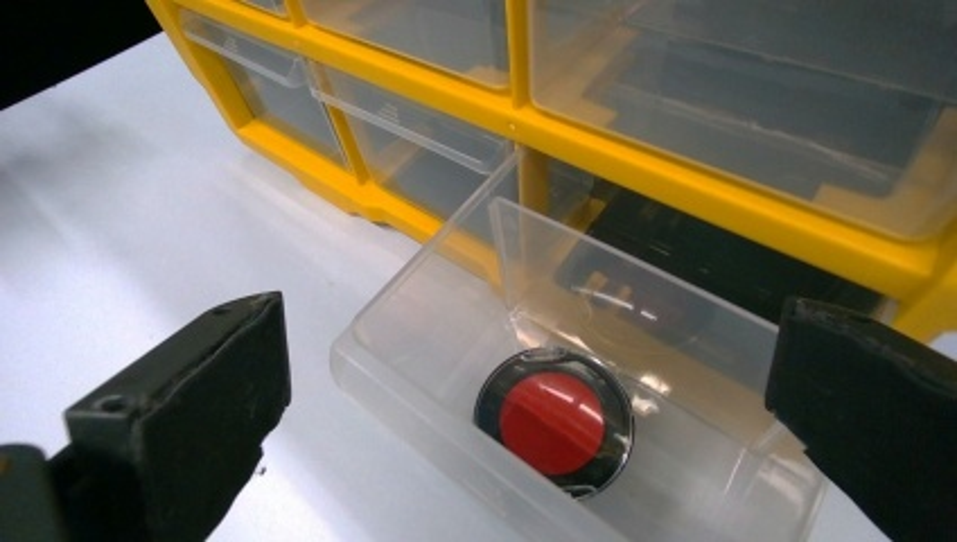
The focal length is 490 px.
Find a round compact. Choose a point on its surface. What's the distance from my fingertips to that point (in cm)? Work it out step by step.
Where the fingertips would meet: at (516, 299), depth ~ 11.2 cm
Round compact: at (554, 407), depth ~ 19.6 cm
Forward = object depth - fingertip depth = 19.6 - 11.2 = 8.4 cm
Right of the fingertips ~ 2.2 cm
Down from the fingertips ~ 4.8 cm
Distance = sqrt(forward**2 + right**2 + down**2) = sqrt(8.4**2 + 2.2**2 + 4.8**2) = 9.9 cm
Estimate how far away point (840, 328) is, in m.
0.075
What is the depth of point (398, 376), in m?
0.131
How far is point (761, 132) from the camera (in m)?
0.122
